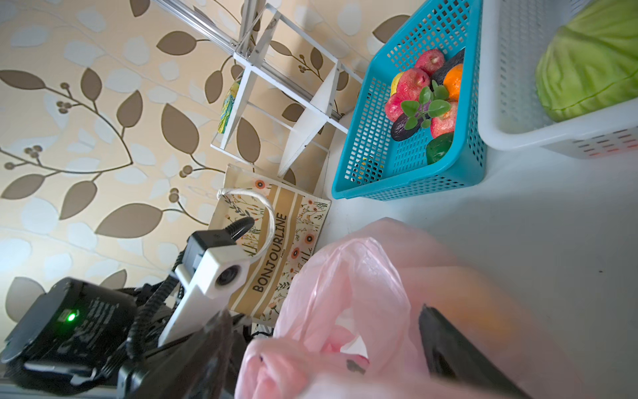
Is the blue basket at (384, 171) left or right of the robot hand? right
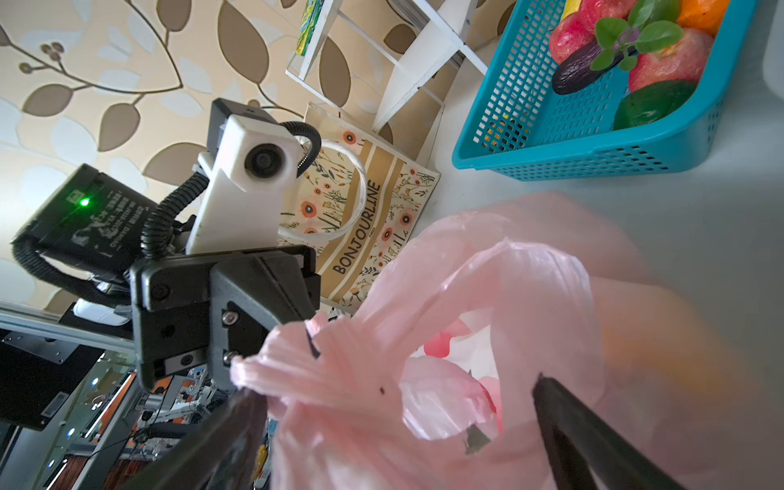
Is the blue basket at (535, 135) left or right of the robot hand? right
